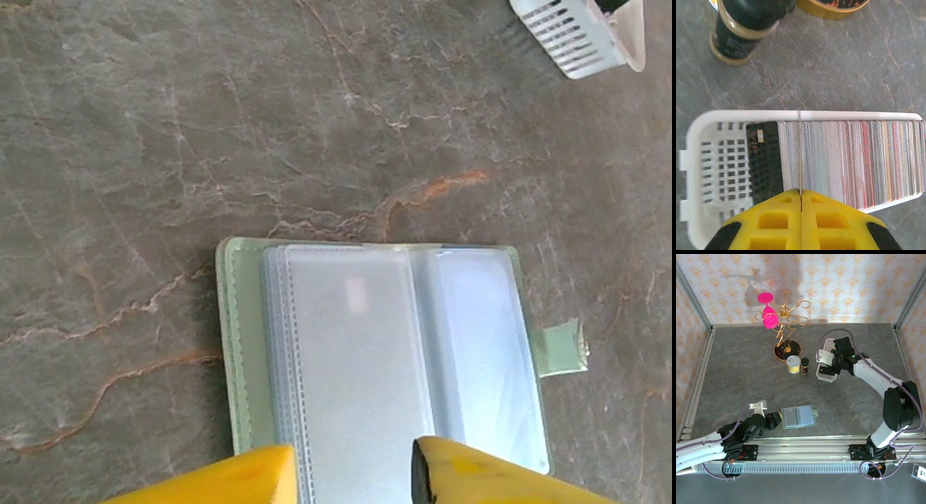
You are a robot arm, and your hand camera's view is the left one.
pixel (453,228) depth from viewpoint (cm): 23
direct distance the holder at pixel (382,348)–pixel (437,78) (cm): 14
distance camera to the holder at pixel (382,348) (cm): 17
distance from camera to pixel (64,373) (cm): 12
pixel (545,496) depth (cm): 7
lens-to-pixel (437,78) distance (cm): 24
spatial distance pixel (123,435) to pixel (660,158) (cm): 49
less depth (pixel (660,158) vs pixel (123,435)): pixel (123,435)
